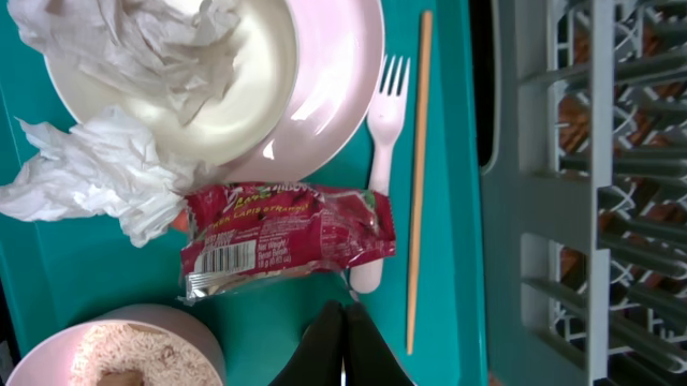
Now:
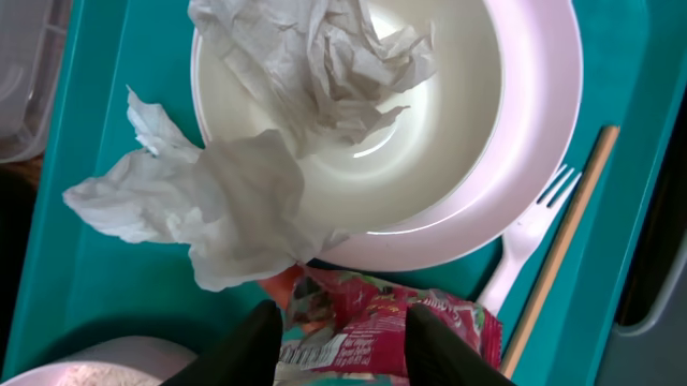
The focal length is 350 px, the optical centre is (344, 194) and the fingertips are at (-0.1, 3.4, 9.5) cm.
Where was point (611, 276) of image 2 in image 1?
[465, 132]
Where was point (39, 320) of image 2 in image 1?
[34, 319]
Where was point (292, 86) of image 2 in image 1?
[135, 69]
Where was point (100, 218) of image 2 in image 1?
[17, 209]
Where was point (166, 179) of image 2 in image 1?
[57, 168]
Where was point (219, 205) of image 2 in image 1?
[96, 169]
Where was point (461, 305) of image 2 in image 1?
[341, 192]
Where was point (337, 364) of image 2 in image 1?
[261, 265]
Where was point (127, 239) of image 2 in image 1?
[46, 219]
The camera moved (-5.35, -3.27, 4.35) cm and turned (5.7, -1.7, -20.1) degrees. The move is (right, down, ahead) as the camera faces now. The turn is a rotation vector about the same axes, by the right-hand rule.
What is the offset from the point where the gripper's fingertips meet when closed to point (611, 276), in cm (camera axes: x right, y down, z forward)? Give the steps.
Same point in image 1: (465, 132)
Lens distortion: small
With the camera's turn undone = (465, 132) rotated by (-5.7, 1.7, 20.1) degrees = (484, 213)
Disparity in x = 484 − 611 = -127 px
Pixels from centre = 484 − 344 = 140 px
Depth = (focal length × move right − pixels from centre × move ahead) ÷ disparity = (350 × (-5.35) − 140 × 4.35) ÷ (-127) = (-1872.5 − 609) ÷ (-127) = -2481.5 ÷ (-127) = 19.5 cm
Right of the camera ≈ 15.1 cm
Down from the camera ≈ 4.6 cm
From the fingertips = (right, down, depth) − fingertips = (15.1, 4.6, 19.5) − (-0.1, 3.4, 9.5) = (15.2, 1.2, 10.0) cm
Between the fingers? no
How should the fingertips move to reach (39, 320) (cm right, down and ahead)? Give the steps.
Same point in image 1: (34, 319)
Lens distortion: small
With the camera's turn undone = (34, 319) rotated by (-5.7, 1.7, 20.1) degrees = (15, 241)
Disparity in y = 241 − 320 = -79 px
Pixels from centre = 241 − 194 = 47 px
Depth = (focal length × move down − pixels from centre × move ahead) ÷ disparity = (350 × (-3.27) − 47 × 4.35) ÷ (-79) = (-1144.5 − 204.45) ÷ (-79) = -1348.95 ÷ (-79) = 17.1 cm
Right of the camera ≈ -15.1 cm
Down from the camera ≈ 6.2 cm
From the fingertips = (right, down, depth) − fingertips = (-15.1, 6.2, 17.1) − (-0.1, 3.4, 9.5) = (-15.0, 2.8, 7.6) cm
Between the fingers? no
